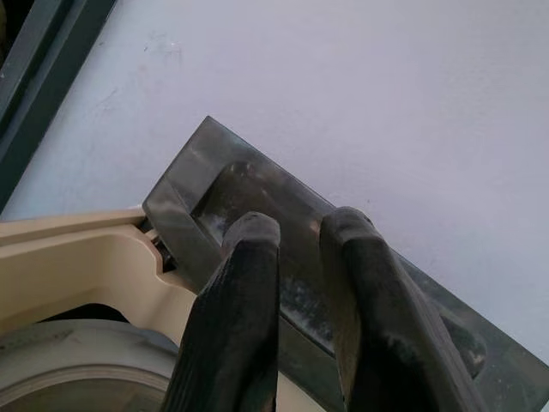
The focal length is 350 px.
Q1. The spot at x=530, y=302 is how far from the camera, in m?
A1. 0.435

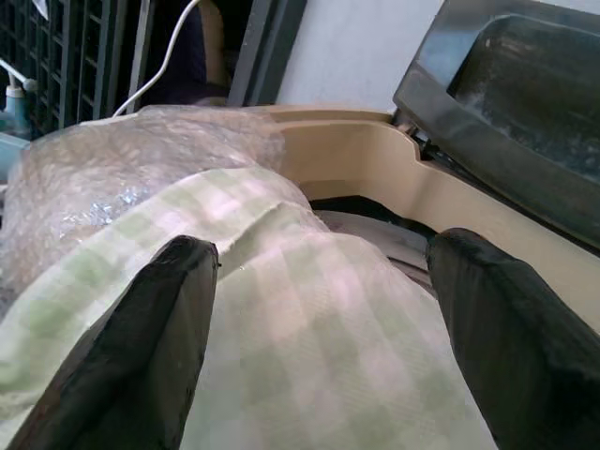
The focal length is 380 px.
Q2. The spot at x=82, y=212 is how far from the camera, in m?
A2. 0.188

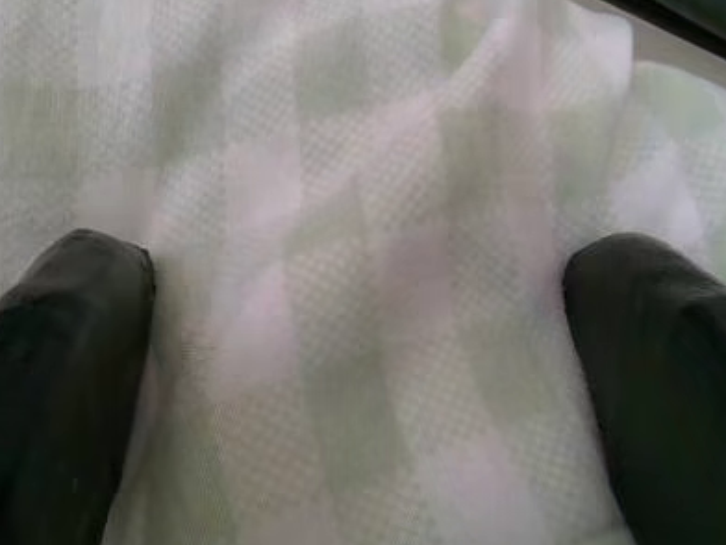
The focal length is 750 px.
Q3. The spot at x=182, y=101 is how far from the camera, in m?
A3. 0.102

